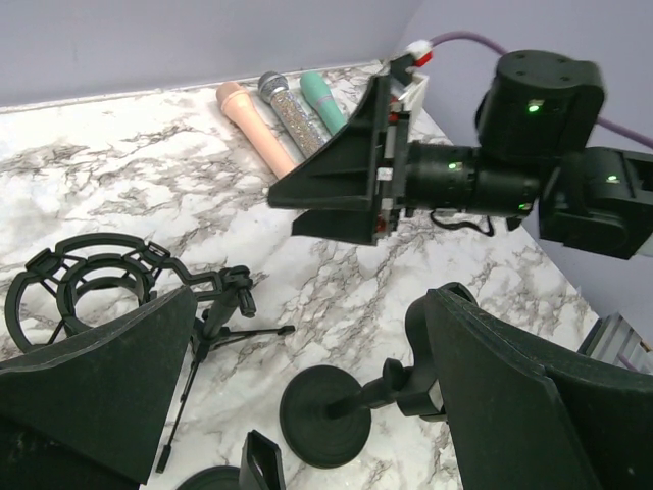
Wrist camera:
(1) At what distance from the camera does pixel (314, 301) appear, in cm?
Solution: Around 52.6 centimeters.
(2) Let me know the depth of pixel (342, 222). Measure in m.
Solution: It's about 0.384 meters away.
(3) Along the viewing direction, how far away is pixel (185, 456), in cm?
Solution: About 38.1 centimeters.
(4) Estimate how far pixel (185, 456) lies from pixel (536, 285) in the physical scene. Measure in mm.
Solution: About 654 millimeters, straight-line.
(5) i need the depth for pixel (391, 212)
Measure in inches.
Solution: 12.3 inches, roughly.
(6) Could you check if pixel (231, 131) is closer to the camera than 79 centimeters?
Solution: Yep.
